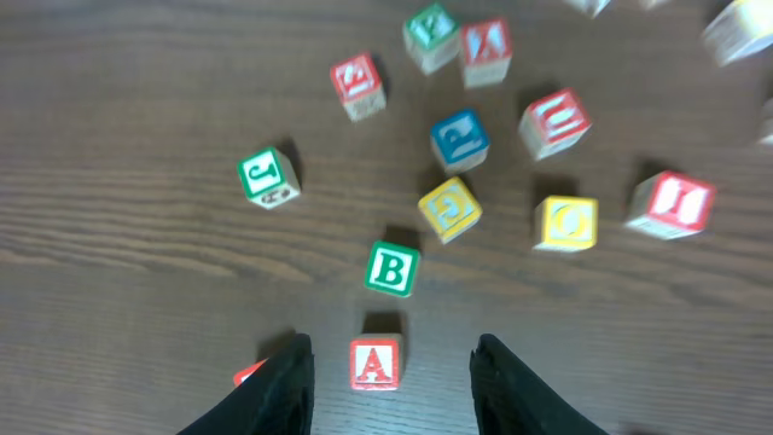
Relative to the gripper's fingertips, the closer of the wooden cube seen at (672, 201) and the yellow-faced cube seen at (449, 207) is the yellow-faced cube.
Horizontal move in the image needed to bring the green-marked cube seen at (393, 265) to the wooden cube seen at (672, 201): right.
